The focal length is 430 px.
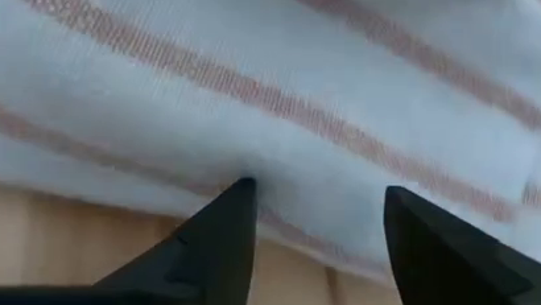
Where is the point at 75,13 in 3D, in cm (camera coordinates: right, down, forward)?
(-4.3, -3.1, 9.4)

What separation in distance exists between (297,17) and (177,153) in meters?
0.046

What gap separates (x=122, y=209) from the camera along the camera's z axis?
0.135 metres

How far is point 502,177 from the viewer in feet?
0.423

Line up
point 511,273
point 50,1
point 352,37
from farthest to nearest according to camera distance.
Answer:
point 352,37, point 50,1, point 511,273

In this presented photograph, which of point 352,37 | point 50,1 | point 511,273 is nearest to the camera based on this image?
point 511,273

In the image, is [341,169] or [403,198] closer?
[403,198]

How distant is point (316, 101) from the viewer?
11.2 cm

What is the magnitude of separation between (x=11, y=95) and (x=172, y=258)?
62 millimetres

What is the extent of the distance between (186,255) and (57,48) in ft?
0.190

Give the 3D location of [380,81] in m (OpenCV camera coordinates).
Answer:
(0.031, -0.020, 0.117)

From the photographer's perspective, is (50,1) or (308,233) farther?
(308,233)

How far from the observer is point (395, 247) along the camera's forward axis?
98mm

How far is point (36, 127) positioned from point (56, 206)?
3.2 cm

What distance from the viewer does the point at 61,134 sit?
0.104m

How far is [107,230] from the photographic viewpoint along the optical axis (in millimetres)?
131

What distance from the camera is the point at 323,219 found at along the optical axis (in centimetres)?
12.0

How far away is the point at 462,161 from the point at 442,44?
0.116 ft

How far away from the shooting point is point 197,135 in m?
0.104

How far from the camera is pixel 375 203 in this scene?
0.395 ft

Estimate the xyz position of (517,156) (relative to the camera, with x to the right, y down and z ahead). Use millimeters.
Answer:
(77, 1, 130)

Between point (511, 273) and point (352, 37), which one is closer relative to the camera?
point (511, 273)
